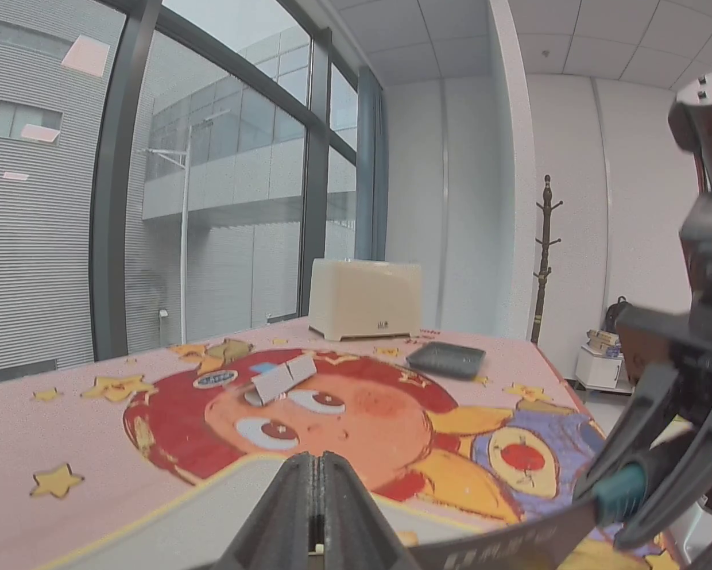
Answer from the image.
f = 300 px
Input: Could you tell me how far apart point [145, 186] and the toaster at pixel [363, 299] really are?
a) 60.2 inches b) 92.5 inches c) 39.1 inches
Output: c) 39.1 inches
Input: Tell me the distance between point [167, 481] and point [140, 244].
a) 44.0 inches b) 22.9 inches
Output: a) 44.0 inches
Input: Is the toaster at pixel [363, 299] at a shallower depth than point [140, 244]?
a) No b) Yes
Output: b) Yes
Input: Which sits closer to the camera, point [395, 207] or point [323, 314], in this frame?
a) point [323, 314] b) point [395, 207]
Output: a) point [323, 314]
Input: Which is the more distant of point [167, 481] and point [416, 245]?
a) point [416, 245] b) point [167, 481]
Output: a) point [416, 245]
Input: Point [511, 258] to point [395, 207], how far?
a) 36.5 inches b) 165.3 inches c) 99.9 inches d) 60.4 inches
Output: d) 60.4 inches
